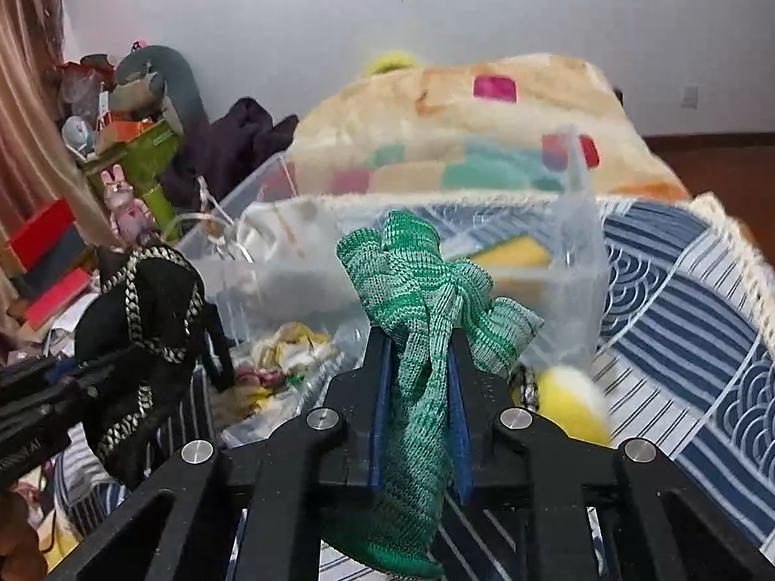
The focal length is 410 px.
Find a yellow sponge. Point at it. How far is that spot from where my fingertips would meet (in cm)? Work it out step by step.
Where the fingertips would meet: at (415, 356), depth ≈ 12.9 cm
Yellow sponge: at (516, 255), depth ≈ 21.5 cm
Forward = object depth − fingertip depth = 21.5 − 12.9 = 8.6 cm
Right of the fingertips ≈ 5.5 cm
Down from the fingertips ≈ -3.1 cm
Total distance = √(forward² + right² + down²) = √(8.6² + 5.5² + (-3.1)²) = 10.7 cm
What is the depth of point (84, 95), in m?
1.389
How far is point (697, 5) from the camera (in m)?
1.134
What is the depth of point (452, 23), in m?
1.378
